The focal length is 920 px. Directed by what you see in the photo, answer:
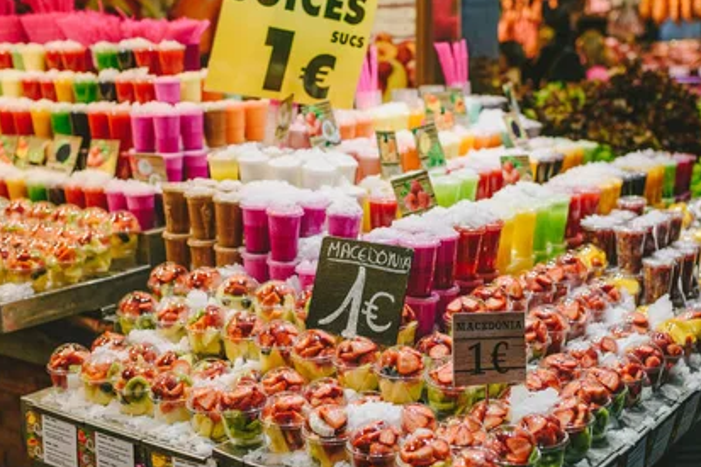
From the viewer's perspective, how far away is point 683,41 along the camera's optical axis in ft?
38.9

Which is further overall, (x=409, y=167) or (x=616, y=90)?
(x=616, y=90)

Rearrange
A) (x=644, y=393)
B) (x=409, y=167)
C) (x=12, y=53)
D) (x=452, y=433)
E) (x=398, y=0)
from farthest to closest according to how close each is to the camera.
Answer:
1. (x=398, y=0)
2. (x=12, y=53)
3. (x=409, y=167)
4. (x=644, y=393)
5. (x=452, y=433)

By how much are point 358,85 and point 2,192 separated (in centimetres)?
172

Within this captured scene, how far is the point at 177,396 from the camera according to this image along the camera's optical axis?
7.43ft

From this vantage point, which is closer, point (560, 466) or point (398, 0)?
point (560, 466)

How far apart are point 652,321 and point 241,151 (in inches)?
65.5

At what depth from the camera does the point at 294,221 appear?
2868mm

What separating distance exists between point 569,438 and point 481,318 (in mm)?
342

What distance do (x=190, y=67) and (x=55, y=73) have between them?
0.62 meters

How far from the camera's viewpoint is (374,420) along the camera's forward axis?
201cm

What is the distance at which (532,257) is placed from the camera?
3160mm

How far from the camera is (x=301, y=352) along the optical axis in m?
2.32

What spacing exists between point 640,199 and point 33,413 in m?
2.39

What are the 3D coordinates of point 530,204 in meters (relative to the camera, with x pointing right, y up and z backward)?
(0.61, 0.10, -3.13)

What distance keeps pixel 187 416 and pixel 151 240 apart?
55.6 inches

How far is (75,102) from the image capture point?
4143 millimetres

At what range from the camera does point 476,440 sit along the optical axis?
1.90 metres

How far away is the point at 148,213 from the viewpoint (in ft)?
11.9

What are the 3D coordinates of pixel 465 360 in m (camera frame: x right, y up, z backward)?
(0.26, -0.28, -2.02)

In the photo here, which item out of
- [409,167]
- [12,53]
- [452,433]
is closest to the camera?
[452,433]

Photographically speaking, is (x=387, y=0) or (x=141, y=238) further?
(x=387, y=0)

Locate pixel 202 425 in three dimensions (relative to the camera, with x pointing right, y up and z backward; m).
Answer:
(-0.36, -0.46, -2.20)
